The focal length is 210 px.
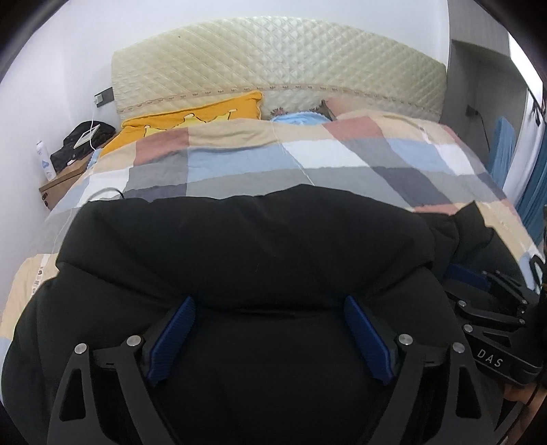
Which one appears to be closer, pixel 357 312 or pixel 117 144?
pixel 357 312

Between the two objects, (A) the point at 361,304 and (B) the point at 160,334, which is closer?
(B) the point at 160,334

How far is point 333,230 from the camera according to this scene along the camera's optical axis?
0.106 metres

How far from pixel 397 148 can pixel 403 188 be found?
23.7 centimetres

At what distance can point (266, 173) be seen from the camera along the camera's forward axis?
441 millimetres

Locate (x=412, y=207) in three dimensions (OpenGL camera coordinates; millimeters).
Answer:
(295, 64, -366)

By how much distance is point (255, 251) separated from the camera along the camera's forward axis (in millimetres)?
103

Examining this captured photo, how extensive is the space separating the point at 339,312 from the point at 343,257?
0.104 feet

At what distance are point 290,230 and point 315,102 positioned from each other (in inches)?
35.97

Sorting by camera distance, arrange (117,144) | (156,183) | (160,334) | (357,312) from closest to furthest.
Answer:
(160,334) < (357,312) < (156,183) < (117,144)

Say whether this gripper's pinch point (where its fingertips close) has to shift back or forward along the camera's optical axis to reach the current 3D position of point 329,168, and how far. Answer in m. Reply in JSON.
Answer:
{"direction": "forward", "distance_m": 0.325}

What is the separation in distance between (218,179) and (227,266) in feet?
1.210

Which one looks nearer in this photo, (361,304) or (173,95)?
(361,304)

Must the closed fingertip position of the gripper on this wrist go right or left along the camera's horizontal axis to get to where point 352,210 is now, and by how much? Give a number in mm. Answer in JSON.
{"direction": "right", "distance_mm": 46}

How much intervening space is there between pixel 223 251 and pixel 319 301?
57 millimetres

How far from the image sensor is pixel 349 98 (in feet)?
2.412

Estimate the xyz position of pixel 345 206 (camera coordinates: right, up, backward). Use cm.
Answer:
(4.2, 1.8, -11.3)

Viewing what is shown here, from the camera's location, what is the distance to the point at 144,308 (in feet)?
0.315

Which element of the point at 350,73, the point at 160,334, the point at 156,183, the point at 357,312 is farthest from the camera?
the point at 350,73

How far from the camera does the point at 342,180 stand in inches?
16.54

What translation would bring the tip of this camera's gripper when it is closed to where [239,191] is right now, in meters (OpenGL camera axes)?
(-0.061, 0.125, -0.265)

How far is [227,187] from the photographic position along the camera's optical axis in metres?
0.407

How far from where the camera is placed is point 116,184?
43.7 cm

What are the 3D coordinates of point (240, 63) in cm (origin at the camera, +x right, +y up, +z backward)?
(-12.6, 71.5, -63.2)

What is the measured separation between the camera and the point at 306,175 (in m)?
0.432

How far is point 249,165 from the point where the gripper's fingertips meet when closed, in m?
0.396

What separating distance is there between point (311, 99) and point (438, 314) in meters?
0.944
